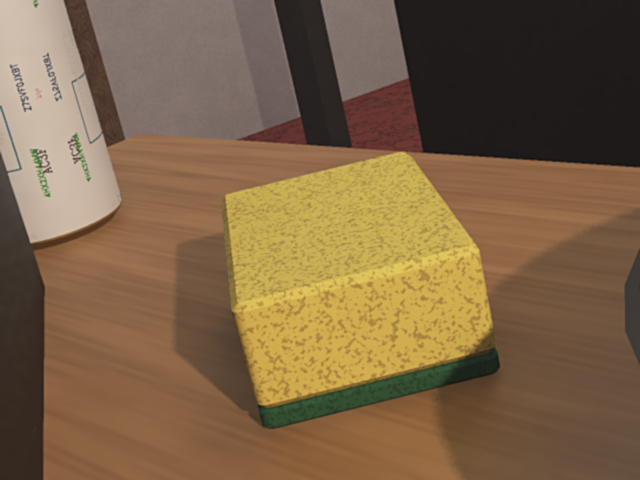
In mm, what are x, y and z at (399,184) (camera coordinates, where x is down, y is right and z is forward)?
(-17, 25, 355)

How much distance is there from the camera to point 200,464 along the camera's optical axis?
0.30 metres

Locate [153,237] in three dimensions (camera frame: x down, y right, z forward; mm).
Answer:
(-1, -70, 481)

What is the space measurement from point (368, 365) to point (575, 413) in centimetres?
5.5

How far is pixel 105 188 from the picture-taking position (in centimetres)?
50.9

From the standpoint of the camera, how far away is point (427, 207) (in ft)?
1.08

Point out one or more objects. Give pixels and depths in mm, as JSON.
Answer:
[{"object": "sponge", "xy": [353, 290], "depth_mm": 293}]

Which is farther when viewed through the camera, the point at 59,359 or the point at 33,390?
the point at 59,359

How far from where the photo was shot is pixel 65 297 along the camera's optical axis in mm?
436

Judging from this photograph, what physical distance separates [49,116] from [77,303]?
97 millimetres

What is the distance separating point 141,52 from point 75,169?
3536 mm

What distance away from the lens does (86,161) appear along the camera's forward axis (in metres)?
0.50

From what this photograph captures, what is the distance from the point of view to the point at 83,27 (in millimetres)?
3167

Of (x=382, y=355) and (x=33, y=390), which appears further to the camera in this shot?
(x=33, y=390)

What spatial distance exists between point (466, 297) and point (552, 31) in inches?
18.76

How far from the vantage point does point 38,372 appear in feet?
1.18

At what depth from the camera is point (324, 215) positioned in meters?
0.34

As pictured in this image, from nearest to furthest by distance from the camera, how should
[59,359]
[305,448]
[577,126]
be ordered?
[305,448] < [59,359] < [577,126]
